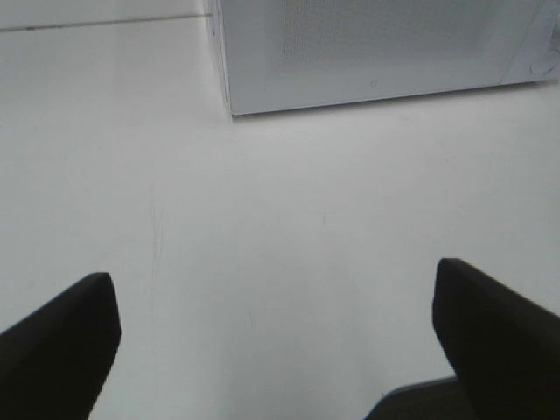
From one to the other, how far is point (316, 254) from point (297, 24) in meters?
0.244

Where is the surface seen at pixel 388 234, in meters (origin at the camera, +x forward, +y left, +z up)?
(0.445, -0.114, -0.045)

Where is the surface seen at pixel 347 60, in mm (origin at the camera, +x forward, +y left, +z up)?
(512, -82, 154)

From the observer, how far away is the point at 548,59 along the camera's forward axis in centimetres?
56.1

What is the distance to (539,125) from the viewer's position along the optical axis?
543 millimetres

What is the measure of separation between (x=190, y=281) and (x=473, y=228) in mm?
292

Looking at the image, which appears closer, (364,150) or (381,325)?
(381,325)

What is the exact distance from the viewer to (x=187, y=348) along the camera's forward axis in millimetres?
374

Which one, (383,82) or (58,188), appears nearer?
(58,188)

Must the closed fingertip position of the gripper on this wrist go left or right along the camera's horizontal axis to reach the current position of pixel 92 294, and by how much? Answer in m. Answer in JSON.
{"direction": "left", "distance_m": 0.045}

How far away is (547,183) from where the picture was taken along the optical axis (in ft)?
1.592

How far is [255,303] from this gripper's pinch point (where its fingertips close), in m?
0.289

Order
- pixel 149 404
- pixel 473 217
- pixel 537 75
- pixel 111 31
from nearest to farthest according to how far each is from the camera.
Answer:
pixel 149 404, pixel 473 217, pixel 537 75, pixel 111 31

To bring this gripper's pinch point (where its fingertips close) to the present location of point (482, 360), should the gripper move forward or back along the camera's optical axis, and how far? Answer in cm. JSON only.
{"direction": "back", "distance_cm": 2.2}

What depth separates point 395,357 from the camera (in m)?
0.368

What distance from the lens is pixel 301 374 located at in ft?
1.177

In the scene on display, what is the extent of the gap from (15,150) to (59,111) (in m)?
0.076

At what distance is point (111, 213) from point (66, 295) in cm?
38.3

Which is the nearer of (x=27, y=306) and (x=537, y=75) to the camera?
(x=27, y=306)

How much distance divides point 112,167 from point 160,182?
0.209ft

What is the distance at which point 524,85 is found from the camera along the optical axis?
0.592 meters

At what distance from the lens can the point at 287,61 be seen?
49.5 centimetres

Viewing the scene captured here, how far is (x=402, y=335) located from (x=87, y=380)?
1.072 ft

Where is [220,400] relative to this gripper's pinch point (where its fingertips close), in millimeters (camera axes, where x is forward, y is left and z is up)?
(226, 46, -135)

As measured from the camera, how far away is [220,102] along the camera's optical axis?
57.5 centimetres

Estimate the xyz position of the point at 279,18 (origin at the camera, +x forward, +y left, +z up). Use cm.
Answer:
(45.4, -0.1, 18.0)

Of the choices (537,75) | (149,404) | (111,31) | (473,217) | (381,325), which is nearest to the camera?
(149,404)
